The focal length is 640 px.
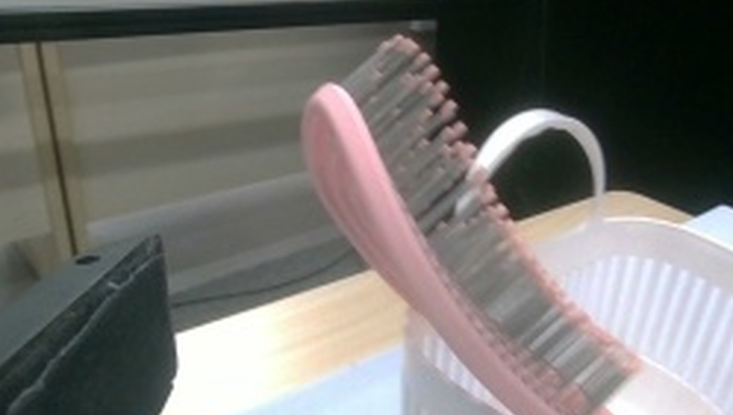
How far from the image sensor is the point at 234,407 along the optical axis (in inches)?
13.33

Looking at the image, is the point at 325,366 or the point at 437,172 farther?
the point at 325,366

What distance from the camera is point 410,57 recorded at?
14.5 centimetres

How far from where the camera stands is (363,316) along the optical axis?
418 millimetres

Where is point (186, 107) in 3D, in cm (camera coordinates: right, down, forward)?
(-38.7, -21.7, 141.8)

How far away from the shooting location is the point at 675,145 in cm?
132.4

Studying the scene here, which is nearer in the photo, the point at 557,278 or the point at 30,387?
the point at 30,387

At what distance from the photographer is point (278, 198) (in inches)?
66.73

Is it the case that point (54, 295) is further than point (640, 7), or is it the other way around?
point (640, 7)

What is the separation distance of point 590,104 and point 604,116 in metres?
0.05

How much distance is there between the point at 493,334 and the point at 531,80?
1.36 metres

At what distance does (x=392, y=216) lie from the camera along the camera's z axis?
134mm

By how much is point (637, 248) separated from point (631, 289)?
20 millimetres

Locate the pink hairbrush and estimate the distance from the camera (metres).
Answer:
(451,263), 0.144 metres

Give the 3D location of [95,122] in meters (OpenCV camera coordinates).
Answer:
(-0.539, -0.170, 1.314)

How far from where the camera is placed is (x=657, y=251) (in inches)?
11.04

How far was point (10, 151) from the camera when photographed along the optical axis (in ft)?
4.00

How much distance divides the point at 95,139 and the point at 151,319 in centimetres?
135.2
